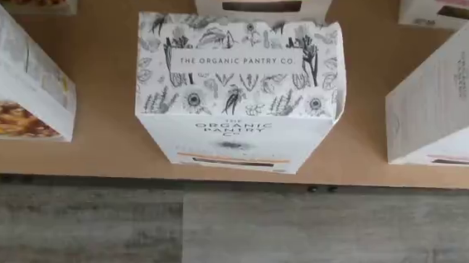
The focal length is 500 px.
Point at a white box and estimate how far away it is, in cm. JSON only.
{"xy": [238, 94], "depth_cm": 29.1}
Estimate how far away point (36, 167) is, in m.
0.484
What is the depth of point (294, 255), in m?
0.532
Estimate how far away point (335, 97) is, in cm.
28.8
